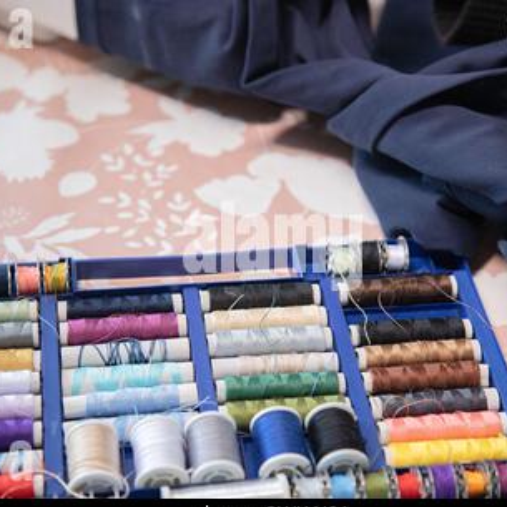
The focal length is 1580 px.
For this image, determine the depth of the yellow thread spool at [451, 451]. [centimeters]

Roughly 63.6cm from the viewpoint.

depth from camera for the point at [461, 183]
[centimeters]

It's about 68.2cm away.

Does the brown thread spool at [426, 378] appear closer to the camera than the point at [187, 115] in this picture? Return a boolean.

true

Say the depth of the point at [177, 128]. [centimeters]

Looks like 76.6cm.

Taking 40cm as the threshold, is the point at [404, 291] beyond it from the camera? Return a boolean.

true

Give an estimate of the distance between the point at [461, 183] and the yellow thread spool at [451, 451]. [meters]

roughly 0.120m

